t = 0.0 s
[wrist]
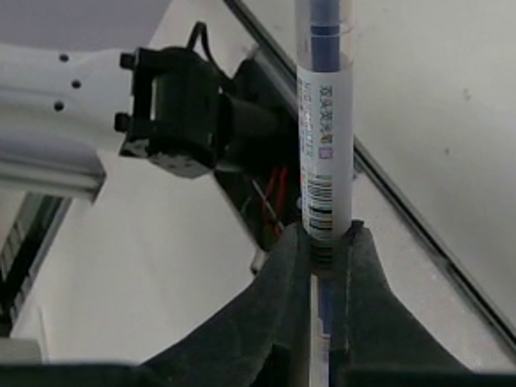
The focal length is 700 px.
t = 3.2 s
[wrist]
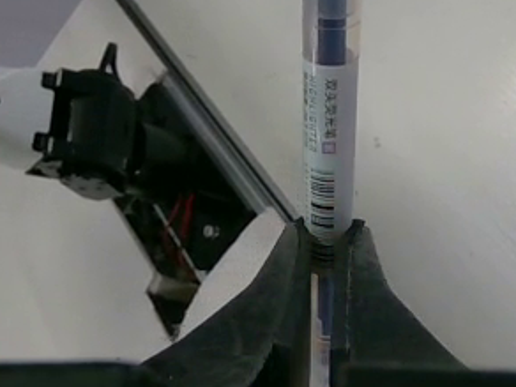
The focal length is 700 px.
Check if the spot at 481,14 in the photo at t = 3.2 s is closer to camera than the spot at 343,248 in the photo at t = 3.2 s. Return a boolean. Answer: false
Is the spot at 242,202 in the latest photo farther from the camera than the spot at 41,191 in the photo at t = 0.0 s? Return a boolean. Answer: false
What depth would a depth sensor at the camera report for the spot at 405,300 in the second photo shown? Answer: 46.3 cm
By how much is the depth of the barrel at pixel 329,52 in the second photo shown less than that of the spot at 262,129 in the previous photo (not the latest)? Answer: 46.1 cm
